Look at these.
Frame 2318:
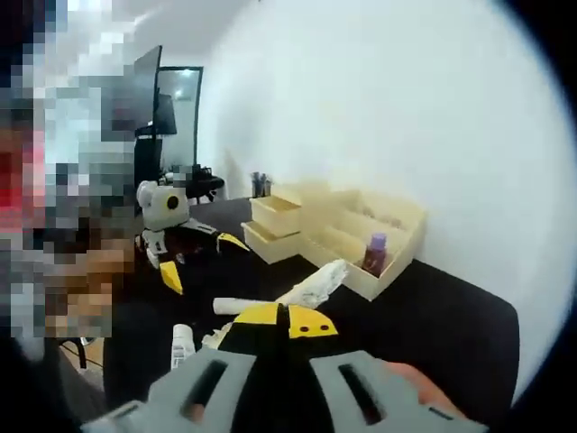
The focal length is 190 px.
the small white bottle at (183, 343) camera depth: 17.4 centimetres
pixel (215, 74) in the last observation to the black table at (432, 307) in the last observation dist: 236.4 centimetres
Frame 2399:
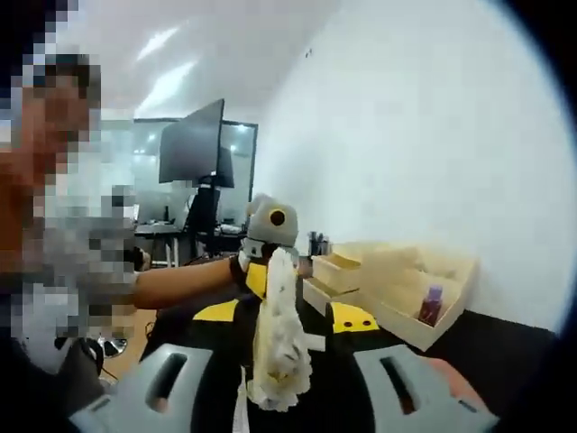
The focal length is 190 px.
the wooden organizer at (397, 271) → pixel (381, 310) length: 15.7 centimetres
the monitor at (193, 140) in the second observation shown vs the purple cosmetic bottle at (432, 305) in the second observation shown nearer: the purple cosmetic bottle
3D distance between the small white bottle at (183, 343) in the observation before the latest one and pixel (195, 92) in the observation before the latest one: 290.3 centimetres
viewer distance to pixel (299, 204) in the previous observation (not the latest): 42.5 centimetres
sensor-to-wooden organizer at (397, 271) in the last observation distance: 43.5 centimetres
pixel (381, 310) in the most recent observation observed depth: 32.3 centimetres
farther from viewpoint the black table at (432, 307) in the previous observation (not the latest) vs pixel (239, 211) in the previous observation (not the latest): pixel (239, 211) in the previous observation (not the latest)
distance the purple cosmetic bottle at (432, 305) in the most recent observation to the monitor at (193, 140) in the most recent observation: 105.0 centimetres
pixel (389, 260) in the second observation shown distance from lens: 42.4 centimetres
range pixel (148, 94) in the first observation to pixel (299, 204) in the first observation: 72.7 centimetres
